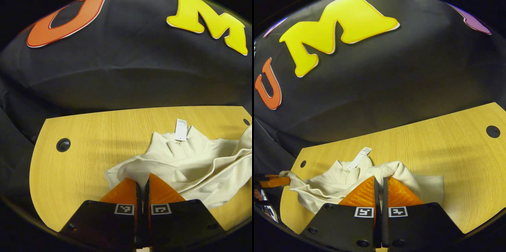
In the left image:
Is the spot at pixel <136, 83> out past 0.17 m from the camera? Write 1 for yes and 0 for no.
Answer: 1
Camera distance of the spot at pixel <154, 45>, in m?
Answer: 0.235 m
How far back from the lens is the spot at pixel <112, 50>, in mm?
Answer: 250 mm
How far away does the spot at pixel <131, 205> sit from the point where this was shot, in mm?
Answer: 64 mm
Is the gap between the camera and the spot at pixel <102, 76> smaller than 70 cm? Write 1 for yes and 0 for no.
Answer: 1
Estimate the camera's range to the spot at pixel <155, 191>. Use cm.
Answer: 8.9 cm
